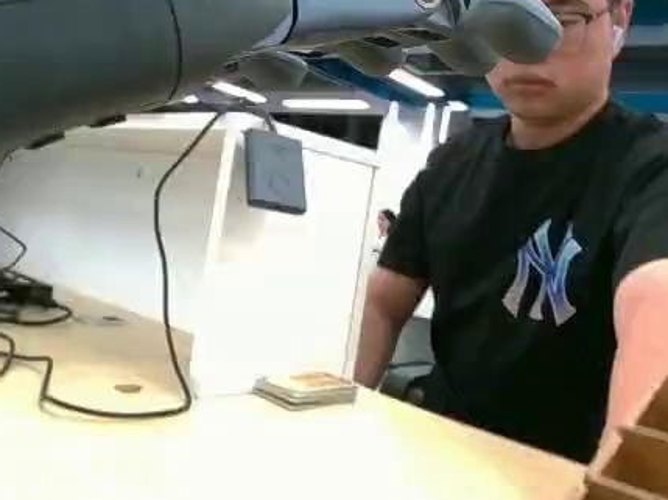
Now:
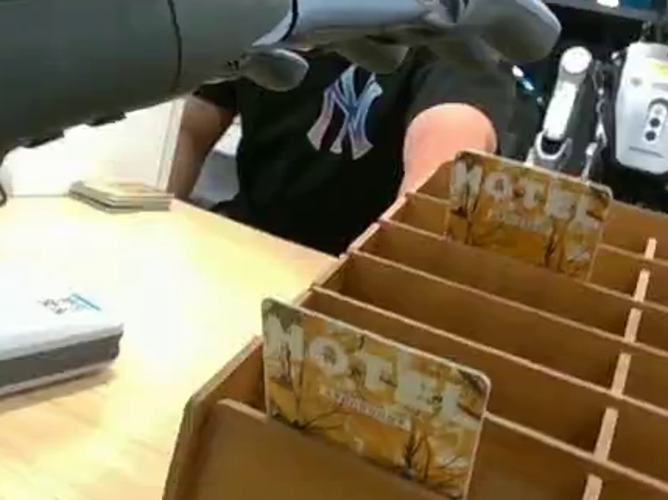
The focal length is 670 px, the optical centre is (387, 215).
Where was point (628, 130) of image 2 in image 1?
out of view
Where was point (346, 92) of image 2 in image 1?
[541, 252]
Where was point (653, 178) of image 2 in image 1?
out of view
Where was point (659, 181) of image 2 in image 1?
out of view
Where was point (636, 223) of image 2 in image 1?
out of view
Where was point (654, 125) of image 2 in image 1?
out of view
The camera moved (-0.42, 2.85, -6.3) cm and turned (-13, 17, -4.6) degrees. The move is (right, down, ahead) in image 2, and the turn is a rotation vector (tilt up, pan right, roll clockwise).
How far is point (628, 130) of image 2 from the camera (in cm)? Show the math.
In image 1: out of view, so can't triangulate
Estimated depth: about 201.2 cm
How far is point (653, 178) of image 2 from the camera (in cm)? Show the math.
In image 1: out of view, so can't triangulate
Estimated depth: about 202.2 cm
